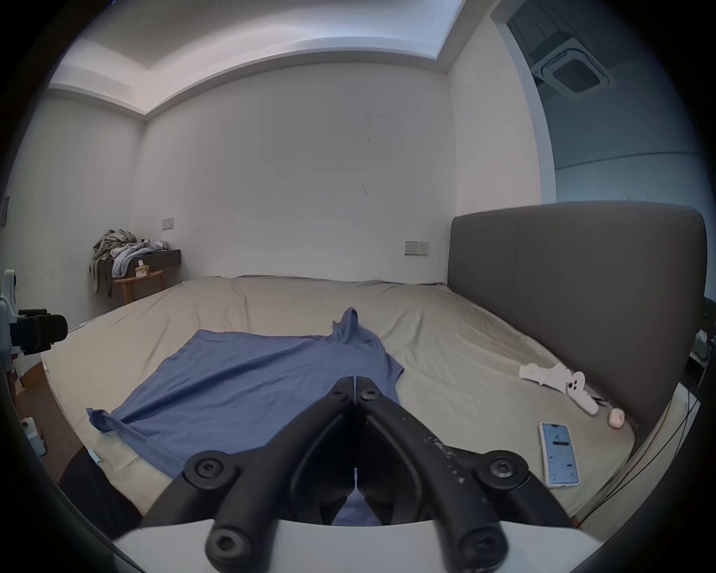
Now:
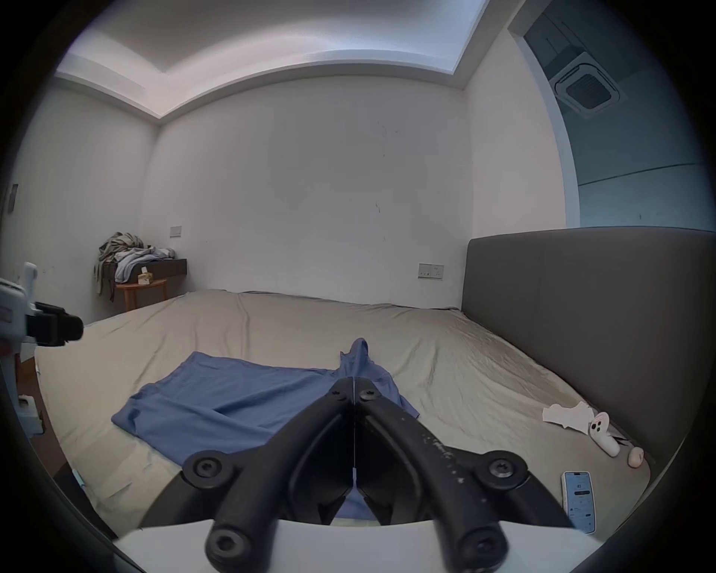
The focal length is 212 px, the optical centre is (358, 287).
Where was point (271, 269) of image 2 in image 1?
[264, 253]
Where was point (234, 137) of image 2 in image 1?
[222, 127]
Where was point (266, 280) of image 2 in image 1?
[259, 264]
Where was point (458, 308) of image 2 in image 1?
[443, 283]
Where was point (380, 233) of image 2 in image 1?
[367, 213]
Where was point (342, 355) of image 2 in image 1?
[335, 324]
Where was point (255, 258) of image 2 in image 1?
[248, 243]
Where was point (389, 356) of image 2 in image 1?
[378, 323]
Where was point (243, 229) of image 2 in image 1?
[235, 216]
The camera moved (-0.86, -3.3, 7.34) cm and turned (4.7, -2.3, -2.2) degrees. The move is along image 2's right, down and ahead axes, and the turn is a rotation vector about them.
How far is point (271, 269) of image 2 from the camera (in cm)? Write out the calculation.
Same point in image 1: (264, 253)
Lens distortion: small
With the camera's turn undone = (264, 253) rotated by (-4.7, 2.3, 2.2) degrees = (276, 268)
Shift in x = 276 - 271 = 5 px, too small to triangulate
Estimated depth ≈ 145.9 cm
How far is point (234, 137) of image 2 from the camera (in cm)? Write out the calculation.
Same point in image 1: (222, 127)
Lens distortion: too large to triangulate
Estimated depth ≈ 129.4 cm
